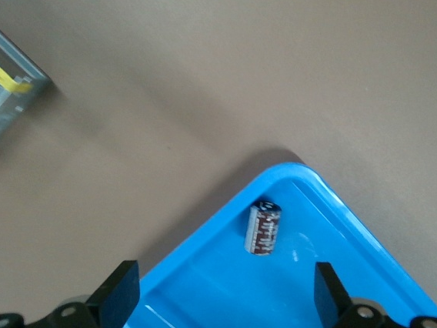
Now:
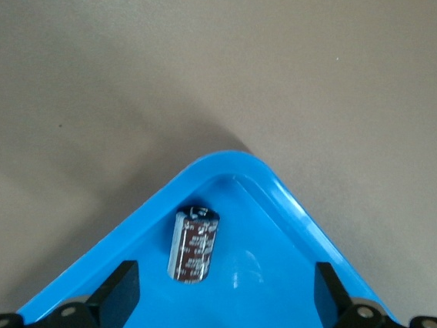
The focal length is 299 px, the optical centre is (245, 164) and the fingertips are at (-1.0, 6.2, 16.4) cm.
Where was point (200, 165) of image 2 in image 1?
[266, 174]
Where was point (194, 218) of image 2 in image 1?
[264, 210]
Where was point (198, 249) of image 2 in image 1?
[267, 231]
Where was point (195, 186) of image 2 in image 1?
[263, 188]
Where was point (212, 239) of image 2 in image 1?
[277, 224]
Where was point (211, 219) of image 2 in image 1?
[276, 210]
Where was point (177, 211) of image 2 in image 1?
[251, 205]
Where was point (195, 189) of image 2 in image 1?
[263, 190]
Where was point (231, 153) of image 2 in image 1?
[288, 164]
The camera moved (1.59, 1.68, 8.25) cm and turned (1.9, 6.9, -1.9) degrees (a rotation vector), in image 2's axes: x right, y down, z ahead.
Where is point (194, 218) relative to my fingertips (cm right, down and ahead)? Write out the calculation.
In image 1: (264, 210)
Lens distortion: small
With the camera's turn undone = (264, 210) rotated by (-1.9, -6.9, 1.9) degrees = (226, 220)
Shift in x = 226 - 194 = 32 px
Pixels from centre = 226 - 245 = -19 px
Depth = (focal length · move right - pixels from centre · move ahead) / shift = (299 · 1.59 - (-19) · 8.25) / 32 = (475.41 - (-156.75)) / 32 = 632.16 / 32 = 19.8 cm
Right of the camera = (x - centre x) · depth / focal length = (194 - 245) · 19.8 / 299 = -3.4 cm
Down from the camera = (y - centre y) · depth / focal length = (218 - 164) · 19.8 / 299 = 3.6 cm
Offset = (right, down, depth) - fingertips = (-3.4, 3.6, 19.8) - (-1.0, 6.2, 16.4) = (-2.4, -2.6, 3.4) cm
Between the fingers? no
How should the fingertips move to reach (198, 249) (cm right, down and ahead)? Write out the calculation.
In image 1: (267, 231)
Lens distortion: small
With the camera's turn undone = (267, 231) rotated by (-1.9, -6.9, 1.9) degrees = (229, 242)
Shift in x = 229 - 198 = 31 px
Pixels from centre = 229 - 245 = -16 px
Depth = (focal length · move right - pixels from centre · move ahead) / shift = (299 · 1.59 - (-16) · 8.25) / 31 = (475.41 - (-132)) / 31 = 607.41 / 31 = 19.6 cm
Right of the camera = (x - centre x) · depth / focal length = (198 - 245) · 19.6 / 299 = -3.1 cm
Down from the camera = (y - centre y) · depth / focal length = (249 - 164) · 19.6 / 299 = 5.6 cm
Offset = (right, down, depth) - fingertips = (-3.1, 5.6, 19.6) - (-1.0, 6.2, 16.4) = (-2.1, -0.6, 3.2) cm
Between the fingers? no
